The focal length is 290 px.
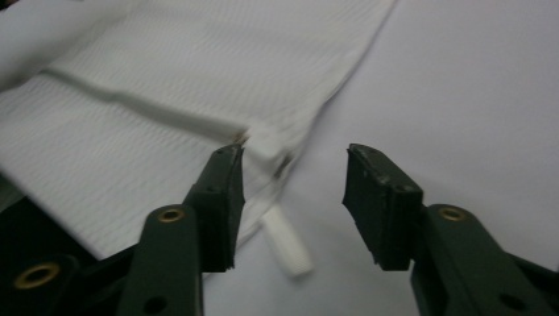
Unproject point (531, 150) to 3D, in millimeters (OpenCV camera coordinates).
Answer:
(127, -3, 143)

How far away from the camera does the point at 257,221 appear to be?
0.152m

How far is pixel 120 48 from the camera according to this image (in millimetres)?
320

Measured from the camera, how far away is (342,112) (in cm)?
18.8

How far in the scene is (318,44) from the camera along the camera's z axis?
239 mm

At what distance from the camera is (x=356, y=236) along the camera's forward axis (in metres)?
0.137

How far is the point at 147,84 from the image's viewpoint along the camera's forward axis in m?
0.258

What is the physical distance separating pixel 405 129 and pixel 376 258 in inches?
4.30

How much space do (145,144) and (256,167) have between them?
3.77 inches

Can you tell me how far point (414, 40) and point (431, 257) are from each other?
0.662ft

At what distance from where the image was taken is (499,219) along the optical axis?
12.7cm

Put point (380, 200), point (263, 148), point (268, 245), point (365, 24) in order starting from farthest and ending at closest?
point (365, 24), point (263, 148), point (268, 245), point (380, 200)

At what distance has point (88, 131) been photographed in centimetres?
23.7

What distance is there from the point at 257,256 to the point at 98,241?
0.100 metres

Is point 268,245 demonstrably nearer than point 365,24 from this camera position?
Yes

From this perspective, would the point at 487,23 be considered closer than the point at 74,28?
Yes

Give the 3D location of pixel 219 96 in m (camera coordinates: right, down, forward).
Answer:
(-0.046, -0.048, 0.224)

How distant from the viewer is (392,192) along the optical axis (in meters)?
0.072

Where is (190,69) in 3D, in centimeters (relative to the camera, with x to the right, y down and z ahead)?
(-8.0, -8.0, 26.0)

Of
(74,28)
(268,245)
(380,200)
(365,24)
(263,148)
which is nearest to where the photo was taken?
(380,200)

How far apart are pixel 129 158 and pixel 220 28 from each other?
0.167 m

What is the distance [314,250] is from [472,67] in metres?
0.160

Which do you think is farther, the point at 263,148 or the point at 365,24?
the point at 365,24
